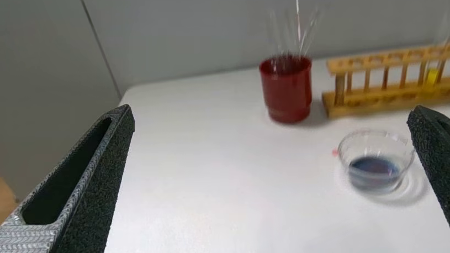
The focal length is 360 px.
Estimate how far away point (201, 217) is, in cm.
44.5
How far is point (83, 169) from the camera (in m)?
0.09
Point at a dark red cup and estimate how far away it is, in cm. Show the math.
Position in the image: (289, 112)
Opposite edges: (285, 55), (286, 122)
Apparent span = sqrt((286 - 285)^2 + (122 - 55)^2) = 67 px
Actual span: about 10.9 cm
Distance = focal length * actual span / apparent span = 360 * 10.9 / 67 = 58.6 cm
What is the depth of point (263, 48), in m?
0.74
